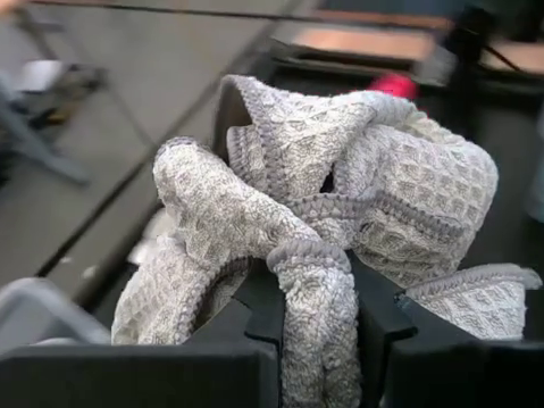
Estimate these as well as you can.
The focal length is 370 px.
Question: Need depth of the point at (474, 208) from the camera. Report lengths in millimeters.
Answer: roughly 126 millimetres

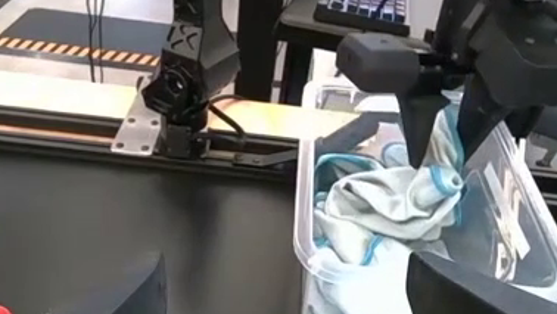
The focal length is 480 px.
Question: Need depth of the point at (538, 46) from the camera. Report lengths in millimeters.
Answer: roughly 305 millimetres

